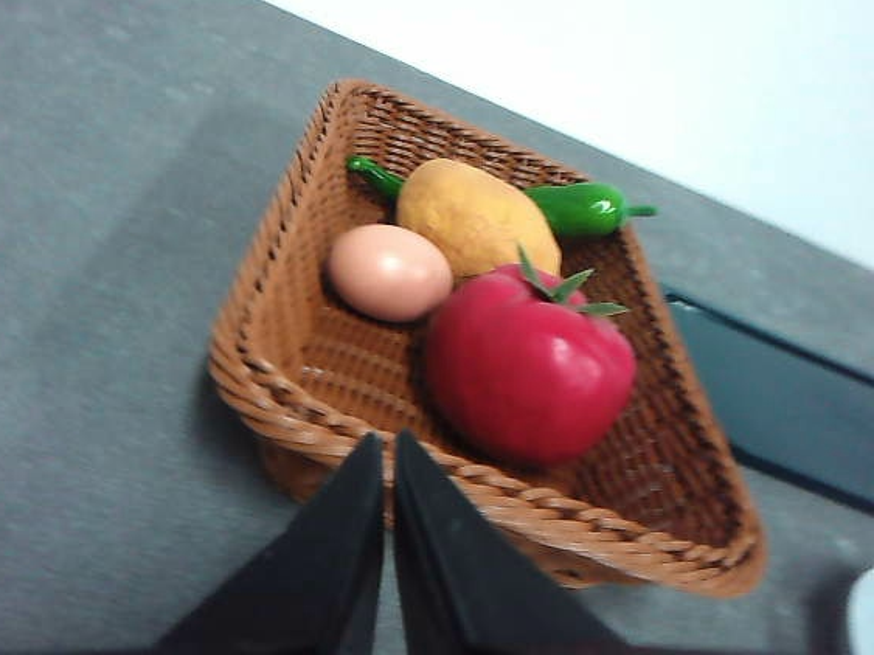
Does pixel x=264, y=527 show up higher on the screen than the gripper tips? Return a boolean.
False.
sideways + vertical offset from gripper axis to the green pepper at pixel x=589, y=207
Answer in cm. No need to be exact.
To line the gripper up with the green pepper at pixel x=589, y=207 in its own frame, it should move 11 centimetres right and 3 centimetres down.
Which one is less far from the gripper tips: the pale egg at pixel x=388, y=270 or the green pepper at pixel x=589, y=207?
The pale egg is the nearer one.
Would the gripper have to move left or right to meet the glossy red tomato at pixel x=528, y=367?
Hmm, right.
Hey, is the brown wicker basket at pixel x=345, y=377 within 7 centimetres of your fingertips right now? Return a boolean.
false
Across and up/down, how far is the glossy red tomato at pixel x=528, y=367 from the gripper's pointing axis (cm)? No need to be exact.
The sideways and vertical offset from the gripper's axis to the glossy red tomato at pixel x=528, y=367 is 5 centimetres right and 5 centimetres down.
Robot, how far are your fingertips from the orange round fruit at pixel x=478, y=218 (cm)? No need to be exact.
About 24 centimetres straight-line.
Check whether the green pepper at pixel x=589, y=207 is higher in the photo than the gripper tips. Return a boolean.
True.
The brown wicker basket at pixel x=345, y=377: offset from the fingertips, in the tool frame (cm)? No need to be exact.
The gripper should go 2 centimetres left, 7 centimetres down and 16 centimetres forward.
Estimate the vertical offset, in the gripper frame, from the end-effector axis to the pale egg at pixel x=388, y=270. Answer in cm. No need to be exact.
For the arm to point straight at the pale egg at pixel x=388, y=270, its up/down shift in the gripper frame is 3 centimetres down.
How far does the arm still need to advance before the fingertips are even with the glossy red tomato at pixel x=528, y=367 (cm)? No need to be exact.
12 centimetres in the pointing direction.
